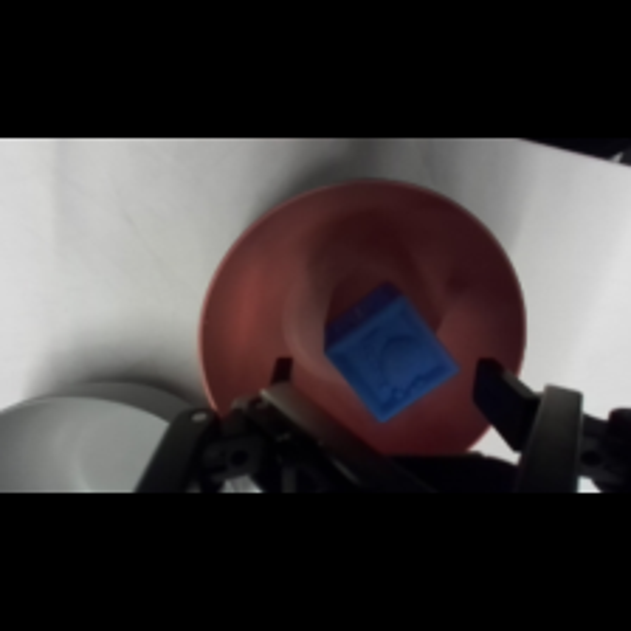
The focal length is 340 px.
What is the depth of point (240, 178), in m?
0.215
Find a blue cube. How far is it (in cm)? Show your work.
Position in the image: (390, 353)
Edge pixels: (349, 382), (423, 325)
Apparent size = √((423 - 349)² + (382 - 325)²) = 93 px
Real size ≈ 5.0 cm
Depth = focal length × real size / apparent size = 340 × 5.0 / 93 = 18.3 cm
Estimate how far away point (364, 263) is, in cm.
22.8
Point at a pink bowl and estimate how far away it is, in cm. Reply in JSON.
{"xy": [254, 302], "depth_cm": 21.6}
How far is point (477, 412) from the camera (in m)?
0.206
